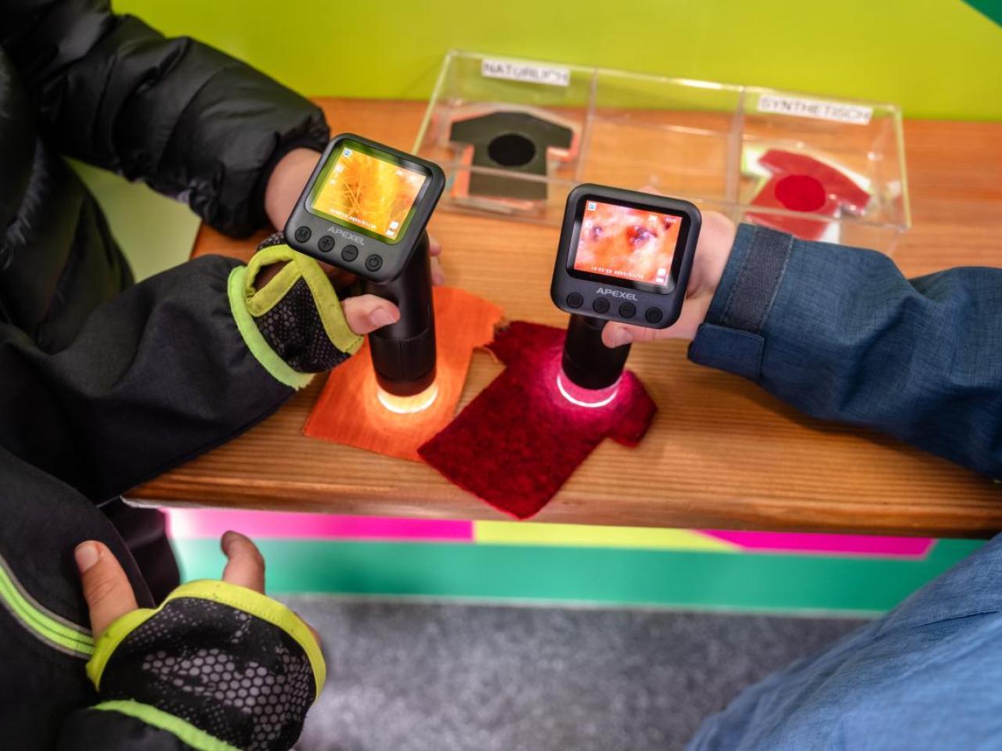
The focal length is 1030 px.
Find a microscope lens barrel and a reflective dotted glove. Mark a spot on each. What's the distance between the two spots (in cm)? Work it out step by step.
Microscope lens barrel: at (409, 332), depth ≈ 51.7 cm
Reflective dotted glove: at (290, 315), depth ≈ 51.1 cm
Difference across the image ≈ 5.9 cm
Depth difference = 51.7 - 51.1 = 0.6 cm
Distance = √(difference across the image² + depth difference²) = √(5.9² + 0.6²) = 5.9 cm
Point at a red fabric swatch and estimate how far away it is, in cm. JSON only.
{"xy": [532, 425], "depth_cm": 56.2}
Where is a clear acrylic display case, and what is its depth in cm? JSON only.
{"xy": [668, 147], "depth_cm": 72.2}
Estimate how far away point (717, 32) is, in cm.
69.5
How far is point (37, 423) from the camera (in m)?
0.50
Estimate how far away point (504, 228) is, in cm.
65.7
